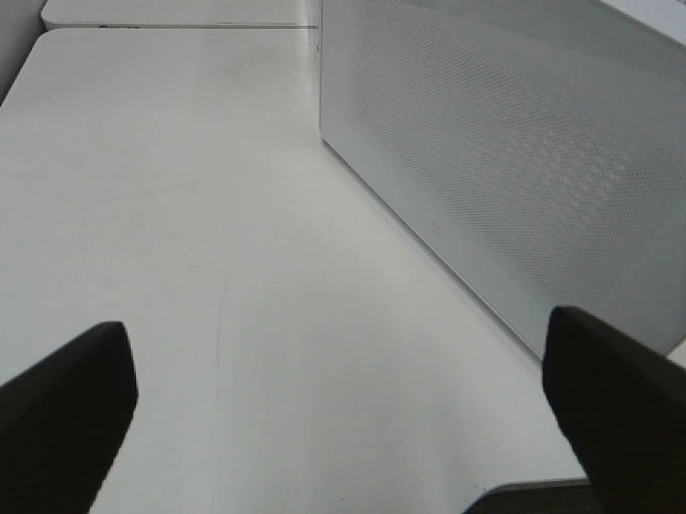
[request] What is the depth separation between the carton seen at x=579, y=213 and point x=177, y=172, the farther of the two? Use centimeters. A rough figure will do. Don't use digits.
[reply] Not visible.
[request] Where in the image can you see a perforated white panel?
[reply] x=515, y=162
